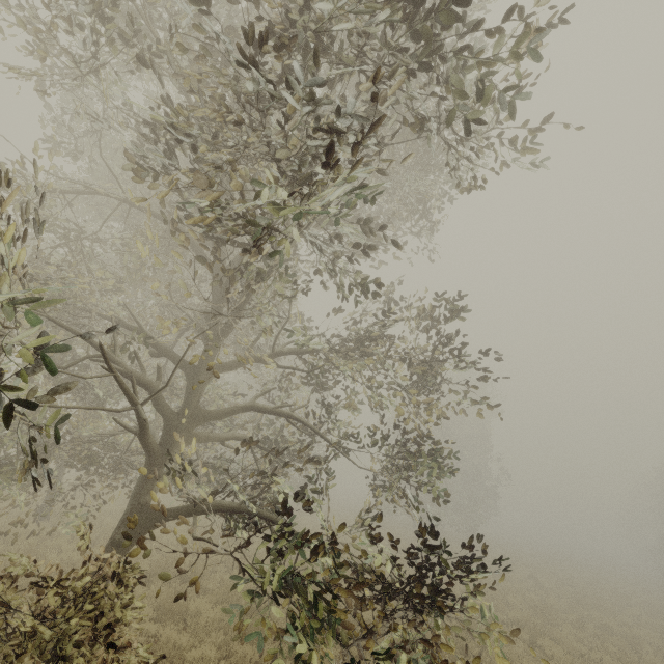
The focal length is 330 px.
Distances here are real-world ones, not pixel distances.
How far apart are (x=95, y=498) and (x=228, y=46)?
11.3 metres

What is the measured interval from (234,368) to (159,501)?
3557 millimetres

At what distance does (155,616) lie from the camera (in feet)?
24.8

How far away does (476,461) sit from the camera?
106 ft

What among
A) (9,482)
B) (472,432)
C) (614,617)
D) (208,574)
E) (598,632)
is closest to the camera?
(9,482)

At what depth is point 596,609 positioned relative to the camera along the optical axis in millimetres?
16781

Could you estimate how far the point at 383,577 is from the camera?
4.91m

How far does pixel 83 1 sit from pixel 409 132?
6.49 meters

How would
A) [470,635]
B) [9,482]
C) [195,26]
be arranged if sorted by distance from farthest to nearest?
[9,482]
[470,635]
[195,26]

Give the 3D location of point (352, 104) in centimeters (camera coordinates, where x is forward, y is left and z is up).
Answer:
(222, -14, 153)

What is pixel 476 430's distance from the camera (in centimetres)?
3472

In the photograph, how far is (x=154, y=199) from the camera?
1163 cm

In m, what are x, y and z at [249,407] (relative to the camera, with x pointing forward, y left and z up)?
(7.39, 1.84, -1.67)

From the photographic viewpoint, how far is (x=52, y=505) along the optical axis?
28.3 ft

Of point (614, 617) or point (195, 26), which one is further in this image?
point (614, 617)

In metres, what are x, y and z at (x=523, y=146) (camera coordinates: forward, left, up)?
(4.81, -2.77, 2.68)

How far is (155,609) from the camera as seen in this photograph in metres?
7.92

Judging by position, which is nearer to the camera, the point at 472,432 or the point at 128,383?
the point at 128,383

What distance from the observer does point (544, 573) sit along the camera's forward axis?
2298 centimetres

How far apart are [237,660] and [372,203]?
8.66 meters

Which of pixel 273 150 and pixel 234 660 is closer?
pixel 273 150

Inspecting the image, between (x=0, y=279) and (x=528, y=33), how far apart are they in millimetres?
4441
